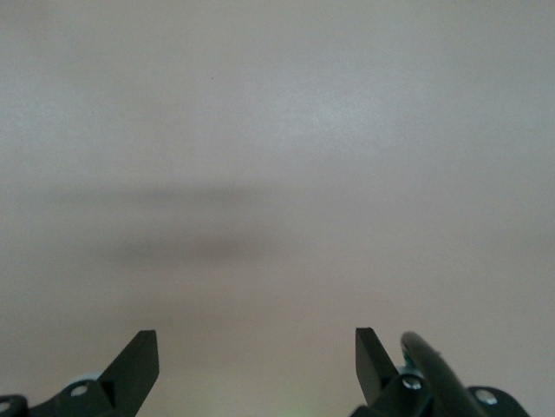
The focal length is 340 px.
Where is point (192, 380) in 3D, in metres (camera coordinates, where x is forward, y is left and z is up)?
(0.644, 0.169, -0.330)

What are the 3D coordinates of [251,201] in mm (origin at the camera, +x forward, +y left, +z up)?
(584, 48, 15)

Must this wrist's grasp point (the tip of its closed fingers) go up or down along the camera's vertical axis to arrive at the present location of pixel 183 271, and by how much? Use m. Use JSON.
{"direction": "down", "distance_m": 0.051}

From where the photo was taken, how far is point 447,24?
54.0 cm

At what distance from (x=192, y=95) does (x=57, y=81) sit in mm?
217

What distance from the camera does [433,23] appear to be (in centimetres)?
53.9

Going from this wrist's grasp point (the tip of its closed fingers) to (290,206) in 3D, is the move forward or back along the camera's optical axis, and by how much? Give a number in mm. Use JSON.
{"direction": "forward", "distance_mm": 424}

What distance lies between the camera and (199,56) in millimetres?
538

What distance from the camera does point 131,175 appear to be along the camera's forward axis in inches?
22.44

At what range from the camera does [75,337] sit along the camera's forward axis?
0.619 m

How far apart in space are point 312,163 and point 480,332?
0.464 metres

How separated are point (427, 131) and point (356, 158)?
12.8cm

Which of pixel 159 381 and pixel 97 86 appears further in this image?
pixel 159 381

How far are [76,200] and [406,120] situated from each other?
580 mm

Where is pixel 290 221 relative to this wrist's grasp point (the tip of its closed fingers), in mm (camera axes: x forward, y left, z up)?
(429, -29, 38)

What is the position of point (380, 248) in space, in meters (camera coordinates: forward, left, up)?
(0.606, -0.182, -0.069)

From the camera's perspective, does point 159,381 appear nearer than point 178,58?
No

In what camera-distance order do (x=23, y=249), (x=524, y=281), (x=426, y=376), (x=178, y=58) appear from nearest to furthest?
(x=426, y=376) → (x=178, y=58) → (x=23, y=249) → (x=524, y=281)

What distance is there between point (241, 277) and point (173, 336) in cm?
17.4

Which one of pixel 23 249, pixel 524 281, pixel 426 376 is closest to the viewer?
pixel 426 376

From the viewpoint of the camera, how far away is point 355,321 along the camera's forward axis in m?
0.631

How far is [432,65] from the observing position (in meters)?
0.551

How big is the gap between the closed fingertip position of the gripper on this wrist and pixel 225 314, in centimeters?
48.5

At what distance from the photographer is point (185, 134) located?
0.560m

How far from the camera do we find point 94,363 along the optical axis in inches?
24.78

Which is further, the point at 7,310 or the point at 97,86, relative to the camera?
the point at 7,310

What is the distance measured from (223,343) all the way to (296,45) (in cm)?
54.2
